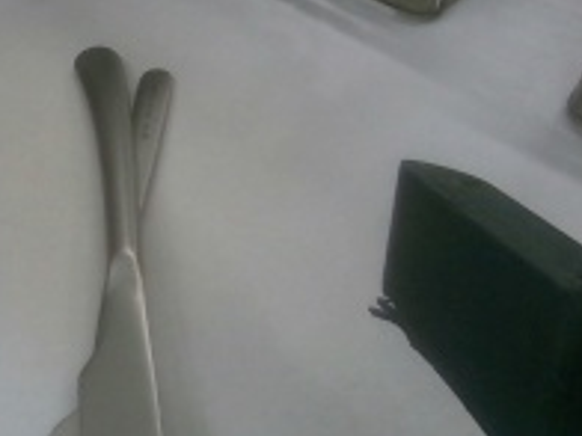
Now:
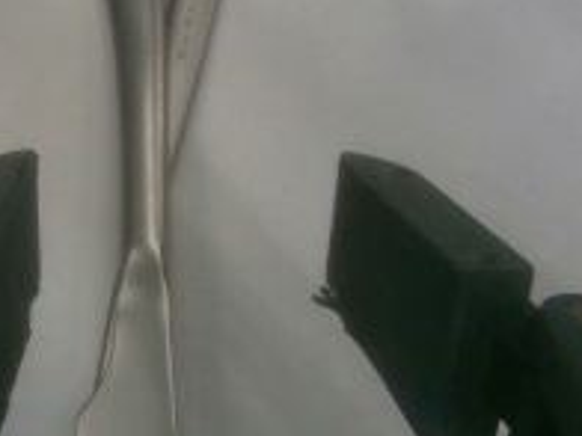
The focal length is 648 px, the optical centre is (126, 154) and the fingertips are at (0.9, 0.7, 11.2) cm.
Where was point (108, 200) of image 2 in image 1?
[94, 235]
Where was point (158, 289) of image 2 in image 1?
[136, 280]
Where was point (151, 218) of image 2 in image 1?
[126, 234]
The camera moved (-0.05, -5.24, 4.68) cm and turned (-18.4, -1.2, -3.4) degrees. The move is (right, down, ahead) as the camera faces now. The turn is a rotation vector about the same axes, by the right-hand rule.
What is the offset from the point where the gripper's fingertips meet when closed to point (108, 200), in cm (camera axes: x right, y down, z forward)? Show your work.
Same point in image 1: (94, 235)
Lens distortion: small
Corrected for the turn = (94, 235) rotated by (18.4, 1.2, 3.4) degrees = (109, 23)
Disparity in y = 23 − 200 = -177 px
Pixels from centre = 23 − 154 = -131 px
Depth = (focal length × move down − pixels from centre × move ahead) / disparity = (648 × (-5.24) − (-131) × 4.68) / (-177) = (-3395.52 − (-613.08)) / (-177) = -2782.44 / (-177) = 15.7 cm
Right of the camera = (x − centre x) × depth / focal length = (108 − 126) × 15.7 / 648 = -0.4 cm
Down from the camera = (y − centre y) × depth / focal length = (200 − 154) × 15.7 / 648 = 1.1 cm
From the fingertips = (right, down, depth) − fingertips = (-0.4, 1.1, 15.7) − (0.9, 0.7, 11.2) = (-1.3, 0.4, 4.5) cm
Between the fingers? no
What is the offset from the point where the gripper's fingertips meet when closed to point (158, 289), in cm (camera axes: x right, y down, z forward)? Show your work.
Same point in image 1: (136, 280)
Lens distortion: small
Corrected for the turn = (136, 280) rotated by (18.4, 1.2, 3.4) degrees = (148, 71)
Disparity in y = 71 − 289 = -218 px
Pixels from centre = 71 − 154 = -83 px
Depth = (focal length × move down − pixels from centre × move ahead) / disparity = (648 × (-5.24) − (-83) × 4.68) / (-218) = (-3395.52 − (-388.44)) / (-218) = -3007.08 / (-218) = 13.8 cm
Right of the camera = (x − centre x) × depth / focal length = (158 − 126) × 13.8 / 648 = 0.7 cm
Down from the camera = (y − centre y) × depth / focal length = (289 − 154) × 13.8 / 648 = 2.9 cm
From the fingertips = (right, down, depth) − fingertips = (0.7, 2.9, 13.8) − (0.9, 0.7, 11.2) = (-0.2, 2.2, 2.6) cm
Between the fingers? no
